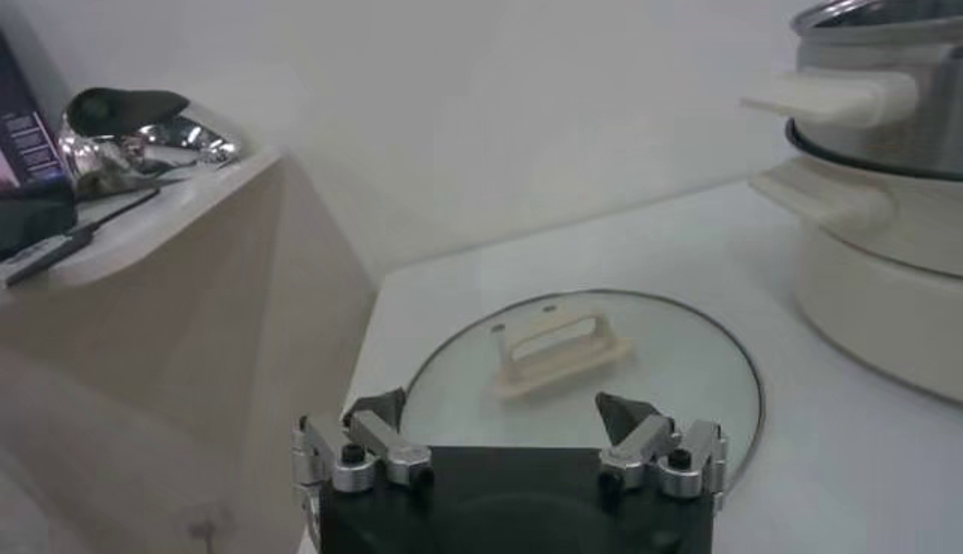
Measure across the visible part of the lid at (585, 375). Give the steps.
Real span ≈ 27.9 cm
Endpoints: (432, 355), (764, 399)
Apparent span = √((764 - 432)² + (399 - 355)²) = 335 px
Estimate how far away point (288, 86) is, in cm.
58.2
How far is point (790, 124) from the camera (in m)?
0.363
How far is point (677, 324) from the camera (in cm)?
43.4
